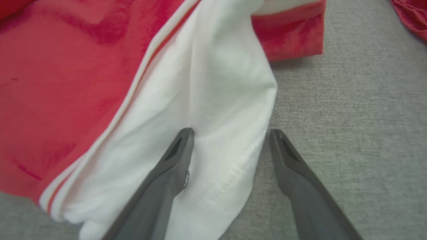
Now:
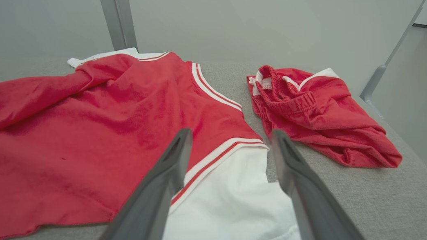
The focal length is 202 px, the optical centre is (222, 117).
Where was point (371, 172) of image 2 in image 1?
out of view
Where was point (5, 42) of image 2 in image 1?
out of view
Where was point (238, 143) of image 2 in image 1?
moved
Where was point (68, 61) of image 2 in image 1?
out of view
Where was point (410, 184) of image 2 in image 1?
out of view
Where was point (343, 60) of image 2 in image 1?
out of view
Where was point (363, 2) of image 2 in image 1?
out of view
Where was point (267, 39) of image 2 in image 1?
out of view
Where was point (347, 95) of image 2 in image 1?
out of view
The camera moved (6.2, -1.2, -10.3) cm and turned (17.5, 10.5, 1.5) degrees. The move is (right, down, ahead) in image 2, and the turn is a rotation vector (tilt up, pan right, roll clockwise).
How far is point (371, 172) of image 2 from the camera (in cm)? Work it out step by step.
Match in image 1: out of view, so can't triangulate
Depth ≈ 22.7 cm
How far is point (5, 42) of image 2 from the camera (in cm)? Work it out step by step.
Match in image 1: out of view, so can't triangulate
Depth ≈ 58.9 cm
